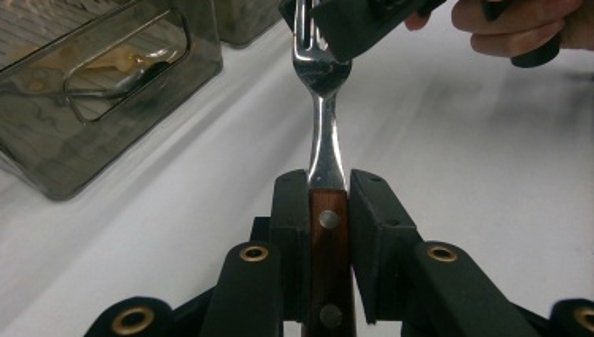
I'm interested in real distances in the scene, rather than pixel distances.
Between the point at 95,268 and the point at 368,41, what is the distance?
6.31 inches

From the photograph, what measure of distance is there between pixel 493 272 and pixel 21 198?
255mm

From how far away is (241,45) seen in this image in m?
0.28

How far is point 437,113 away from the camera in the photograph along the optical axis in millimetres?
244

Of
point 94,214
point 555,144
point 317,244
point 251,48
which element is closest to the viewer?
point 317,244

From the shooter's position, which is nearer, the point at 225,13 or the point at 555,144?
the point at 555,144

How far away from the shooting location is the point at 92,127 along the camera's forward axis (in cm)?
18.2

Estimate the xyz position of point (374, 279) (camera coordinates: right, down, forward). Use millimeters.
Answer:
(16, 23, 72)

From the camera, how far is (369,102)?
250 millimetres

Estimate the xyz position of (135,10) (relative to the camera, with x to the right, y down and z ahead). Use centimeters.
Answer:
(-8.3, -8.1, 17.7)

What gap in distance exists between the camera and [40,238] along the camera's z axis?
174 millimetres

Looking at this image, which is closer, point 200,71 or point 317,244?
point 317,244

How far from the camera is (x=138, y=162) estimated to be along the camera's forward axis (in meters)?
0.21

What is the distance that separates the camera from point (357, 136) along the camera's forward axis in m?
0.23

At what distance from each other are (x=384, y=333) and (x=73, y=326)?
138 mm

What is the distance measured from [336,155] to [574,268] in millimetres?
160

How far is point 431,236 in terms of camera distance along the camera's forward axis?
7.21 inches
